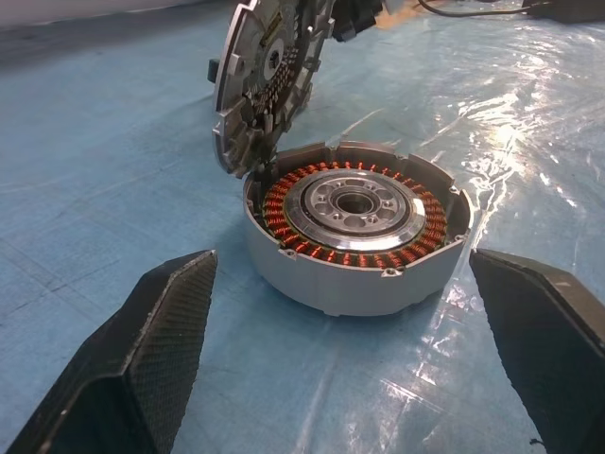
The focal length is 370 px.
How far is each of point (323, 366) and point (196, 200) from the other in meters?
0.117

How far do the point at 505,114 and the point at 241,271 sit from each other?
0.271 meters

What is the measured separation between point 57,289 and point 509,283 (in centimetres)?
16.4

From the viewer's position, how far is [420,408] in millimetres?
117

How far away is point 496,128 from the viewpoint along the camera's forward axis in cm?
28.8

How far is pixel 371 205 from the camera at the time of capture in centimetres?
16.2

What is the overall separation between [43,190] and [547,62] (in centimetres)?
52.1

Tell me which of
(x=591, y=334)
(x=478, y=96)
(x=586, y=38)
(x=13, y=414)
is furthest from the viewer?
(x=586, y=38)

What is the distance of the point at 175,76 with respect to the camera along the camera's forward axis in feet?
1.177

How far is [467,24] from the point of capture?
0.590 m

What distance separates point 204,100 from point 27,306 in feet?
0.729

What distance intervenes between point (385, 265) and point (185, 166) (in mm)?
150

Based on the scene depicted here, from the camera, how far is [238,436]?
11.0cm

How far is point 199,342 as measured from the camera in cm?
9.4

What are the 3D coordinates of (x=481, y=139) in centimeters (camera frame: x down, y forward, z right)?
(-6.7, 27.2, 12.8)

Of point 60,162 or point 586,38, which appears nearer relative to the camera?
point 60,162

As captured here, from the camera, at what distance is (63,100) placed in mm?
303

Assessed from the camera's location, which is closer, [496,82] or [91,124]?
[91,124]

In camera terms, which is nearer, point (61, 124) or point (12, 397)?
point (12, 397)

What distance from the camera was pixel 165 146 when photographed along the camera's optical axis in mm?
249

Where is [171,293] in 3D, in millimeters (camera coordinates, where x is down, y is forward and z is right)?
(13, 75, -27)

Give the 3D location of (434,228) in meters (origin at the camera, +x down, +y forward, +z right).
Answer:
(-0.001, 0.150, 0.052)

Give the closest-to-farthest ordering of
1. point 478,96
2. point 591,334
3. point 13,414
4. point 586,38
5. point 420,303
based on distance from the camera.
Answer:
point 591,334
point 13,414
point 420,303
point 478,96
point 586,38
